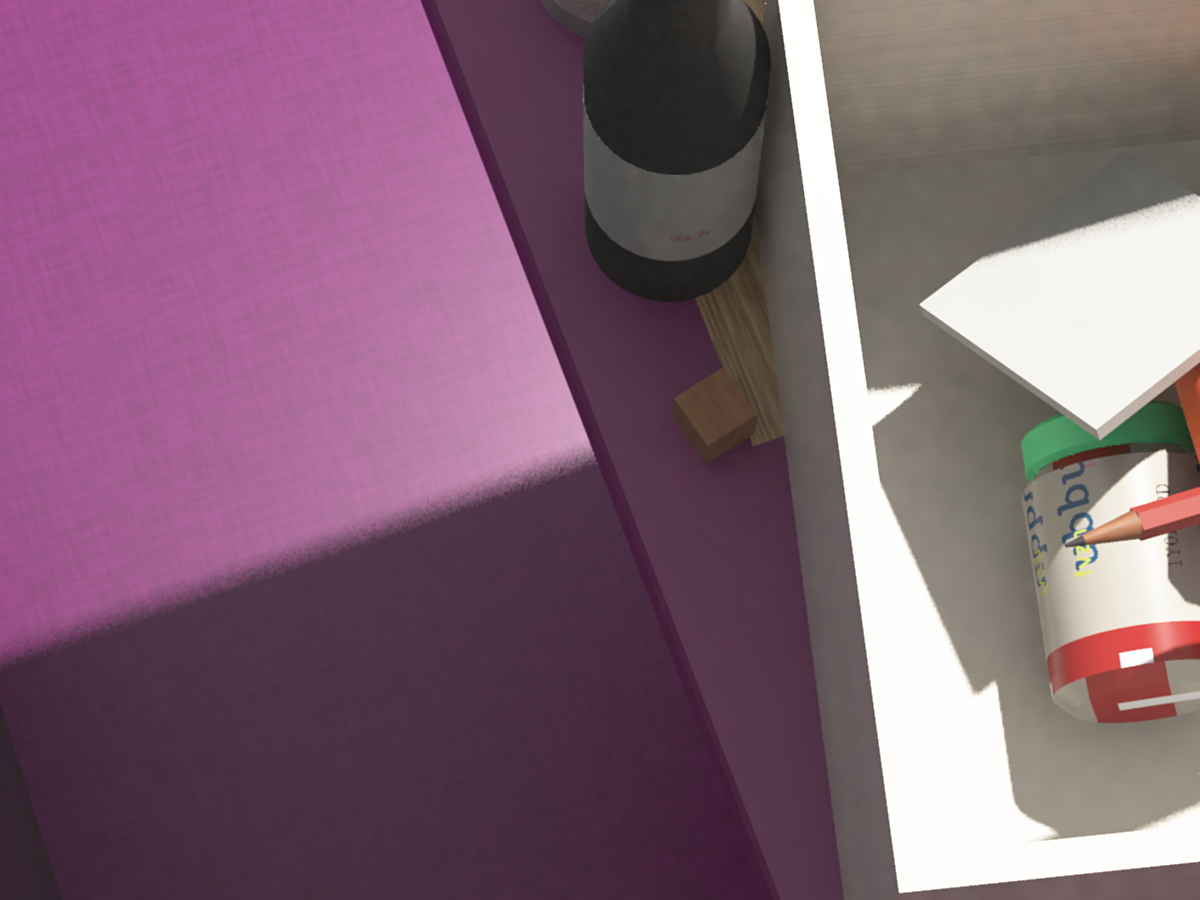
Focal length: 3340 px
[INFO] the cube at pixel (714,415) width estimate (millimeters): 24
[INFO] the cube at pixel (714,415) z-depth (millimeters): 1151
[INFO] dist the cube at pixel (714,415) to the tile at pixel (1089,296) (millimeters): 137
